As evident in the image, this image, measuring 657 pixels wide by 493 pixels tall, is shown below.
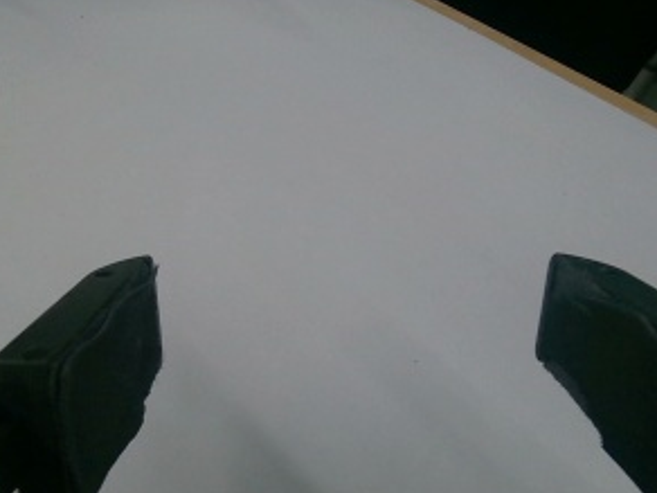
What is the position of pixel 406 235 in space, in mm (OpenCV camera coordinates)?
(34, -5, 217)

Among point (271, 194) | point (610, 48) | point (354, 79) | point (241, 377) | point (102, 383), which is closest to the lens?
point (102, 383)

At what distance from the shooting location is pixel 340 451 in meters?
0.142

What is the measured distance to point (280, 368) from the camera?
0.156 meters

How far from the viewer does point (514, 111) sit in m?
0.332

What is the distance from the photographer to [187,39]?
297 millimetres

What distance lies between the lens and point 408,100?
309 mm

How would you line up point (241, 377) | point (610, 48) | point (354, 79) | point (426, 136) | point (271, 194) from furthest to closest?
point (610, 48) > point (354, 79) > point (426, 136) > point (271, 194) > point (241, 377)

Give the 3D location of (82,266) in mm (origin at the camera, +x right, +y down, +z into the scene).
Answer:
(-84, 7, 163)

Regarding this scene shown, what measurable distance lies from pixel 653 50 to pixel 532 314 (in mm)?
1777

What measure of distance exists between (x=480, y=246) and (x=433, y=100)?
132mm

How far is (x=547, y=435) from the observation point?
0.163m

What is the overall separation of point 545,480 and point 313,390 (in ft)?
0.249

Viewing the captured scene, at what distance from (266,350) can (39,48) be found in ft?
0.698

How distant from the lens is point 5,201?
17.5cm

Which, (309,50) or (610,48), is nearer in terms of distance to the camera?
(309,50)

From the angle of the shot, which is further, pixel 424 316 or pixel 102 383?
pixel 424 316

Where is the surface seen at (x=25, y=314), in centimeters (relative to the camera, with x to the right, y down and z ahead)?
(-9.4, 2.1, 14.7)

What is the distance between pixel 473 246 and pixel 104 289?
0.176 meters

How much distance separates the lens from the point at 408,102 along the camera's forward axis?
30.5cm

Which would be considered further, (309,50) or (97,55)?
(309,50)

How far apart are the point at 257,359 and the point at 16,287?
81 millimetres

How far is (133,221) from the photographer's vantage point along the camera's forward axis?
18.4cm
